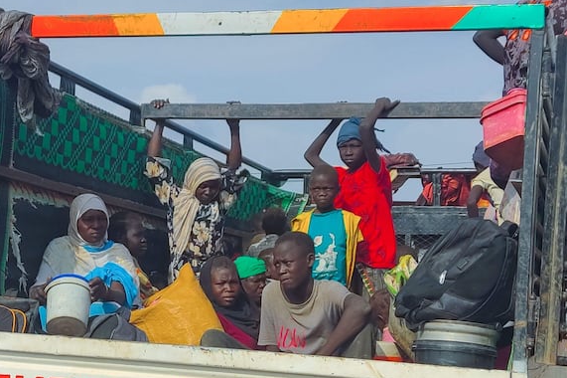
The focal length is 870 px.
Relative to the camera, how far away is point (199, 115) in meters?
4.91

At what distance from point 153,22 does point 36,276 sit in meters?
1.49

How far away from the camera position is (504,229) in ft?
9.56

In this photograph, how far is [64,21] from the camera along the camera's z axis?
301 cm

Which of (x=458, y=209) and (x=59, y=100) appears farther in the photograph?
(x=458, y=209)

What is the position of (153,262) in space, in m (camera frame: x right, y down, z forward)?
(-0.74, 0.42, 4.97)

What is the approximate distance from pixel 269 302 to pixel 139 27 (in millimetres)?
1106

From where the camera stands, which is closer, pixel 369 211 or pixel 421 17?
pixel 421 17

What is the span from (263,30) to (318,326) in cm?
106

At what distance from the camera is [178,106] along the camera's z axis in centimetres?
506

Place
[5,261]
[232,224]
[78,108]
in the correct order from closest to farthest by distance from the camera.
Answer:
[5,261], [78,108], [232,224]

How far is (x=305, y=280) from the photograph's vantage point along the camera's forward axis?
318 centimetres

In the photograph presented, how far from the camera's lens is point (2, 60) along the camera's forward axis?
315 centimetres

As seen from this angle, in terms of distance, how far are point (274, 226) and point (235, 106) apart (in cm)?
83

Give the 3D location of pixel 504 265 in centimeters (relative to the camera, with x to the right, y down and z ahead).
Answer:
(67, 23, 267)

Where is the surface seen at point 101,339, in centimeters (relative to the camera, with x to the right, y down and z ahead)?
(-57, 47, 269)

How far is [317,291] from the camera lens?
3165 millimetres

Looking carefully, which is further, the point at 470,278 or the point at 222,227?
the point at 222,227

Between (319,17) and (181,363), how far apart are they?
3.76 feet

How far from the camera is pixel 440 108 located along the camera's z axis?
4758mm

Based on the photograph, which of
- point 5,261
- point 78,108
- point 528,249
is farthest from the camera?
point 78,108

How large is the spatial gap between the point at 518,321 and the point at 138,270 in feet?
7.18

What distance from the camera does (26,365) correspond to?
270 centimetres
